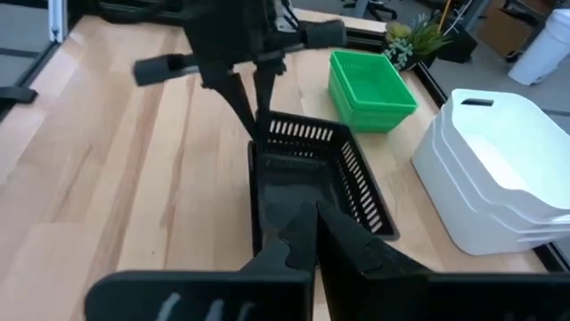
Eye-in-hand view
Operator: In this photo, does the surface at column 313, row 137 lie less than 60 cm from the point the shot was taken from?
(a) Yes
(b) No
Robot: a
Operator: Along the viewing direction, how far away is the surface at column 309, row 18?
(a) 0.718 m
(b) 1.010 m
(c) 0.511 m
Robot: a
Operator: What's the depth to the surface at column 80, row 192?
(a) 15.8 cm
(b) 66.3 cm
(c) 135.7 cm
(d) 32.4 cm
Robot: d
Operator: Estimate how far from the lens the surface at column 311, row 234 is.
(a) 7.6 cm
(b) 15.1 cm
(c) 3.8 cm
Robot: a
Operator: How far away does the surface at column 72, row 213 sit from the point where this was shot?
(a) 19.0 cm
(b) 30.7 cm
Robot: b
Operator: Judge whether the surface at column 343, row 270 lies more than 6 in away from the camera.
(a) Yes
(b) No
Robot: b
